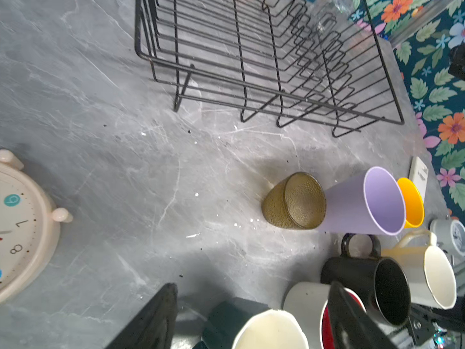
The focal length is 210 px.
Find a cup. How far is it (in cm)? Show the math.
Position in the image: (365, 200)
Edge pixels: (361, 233), (364, 172)
Apparent span = √((364 − 361)² + (233 − 172)²) = 61 px
Actual span ≈ 7.9 cm
Depth = focal length × actual span ÷ apparent span = 210 × 7.9 ÷ 61 = 27.2 cm
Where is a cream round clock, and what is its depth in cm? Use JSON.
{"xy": [11, 217], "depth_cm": 18.9}
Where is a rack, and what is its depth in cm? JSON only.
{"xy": [233, 46], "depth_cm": 40.6}
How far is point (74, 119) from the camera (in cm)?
25.6
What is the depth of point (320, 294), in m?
0.273
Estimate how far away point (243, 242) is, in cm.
31.4
